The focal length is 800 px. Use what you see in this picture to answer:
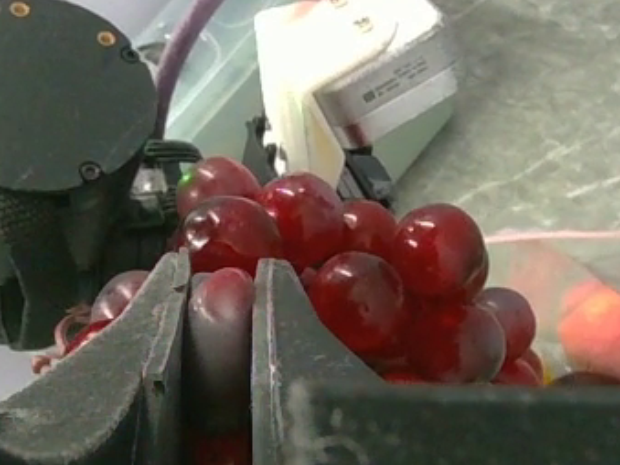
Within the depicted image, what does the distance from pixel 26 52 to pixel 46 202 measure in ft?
0.12

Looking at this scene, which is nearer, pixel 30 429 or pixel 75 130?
pixel 30 429

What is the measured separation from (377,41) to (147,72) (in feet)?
0.20

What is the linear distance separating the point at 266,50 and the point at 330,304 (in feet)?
0.31

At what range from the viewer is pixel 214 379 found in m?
0.12

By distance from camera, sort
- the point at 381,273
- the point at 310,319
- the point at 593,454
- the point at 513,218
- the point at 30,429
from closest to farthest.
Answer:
1. the point at 593,454
2. the point at 30,429
3. the point at 310,319
4. the point at 381,273
5. the point at 513,218

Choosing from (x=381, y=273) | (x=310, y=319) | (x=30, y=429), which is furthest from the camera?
(x=381, y=273)

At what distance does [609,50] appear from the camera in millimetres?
692

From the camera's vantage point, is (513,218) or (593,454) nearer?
(593,454)

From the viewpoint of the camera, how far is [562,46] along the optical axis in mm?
724

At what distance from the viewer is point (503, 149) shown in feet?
2.30

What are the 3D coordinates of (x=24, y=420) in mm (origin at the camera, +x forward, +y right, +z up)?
(74, -27, -17)

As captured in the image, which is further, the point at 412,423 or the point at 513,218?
the point at 513,218

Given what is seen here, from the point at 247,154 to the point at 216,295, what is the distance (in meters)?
0.17

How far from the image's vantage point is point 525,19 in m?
0.77

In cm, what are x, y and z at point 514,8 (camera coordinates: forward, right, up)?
(78.3, 20.2, 22.2)

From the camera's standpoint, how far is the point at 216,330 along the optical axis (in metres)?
0.12

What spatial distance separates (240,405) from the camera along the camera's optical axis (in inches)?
4.70

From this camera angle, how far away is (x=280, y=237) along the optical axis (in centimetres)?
16.6

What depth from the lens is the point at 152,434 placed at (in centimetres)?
8.2

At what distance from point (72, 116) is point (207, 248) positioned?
0.05m

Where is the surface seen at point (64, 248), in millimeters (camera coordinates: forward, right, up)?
(193, -61, -4)

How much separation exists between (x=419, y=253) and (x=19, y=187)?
0.09 metres
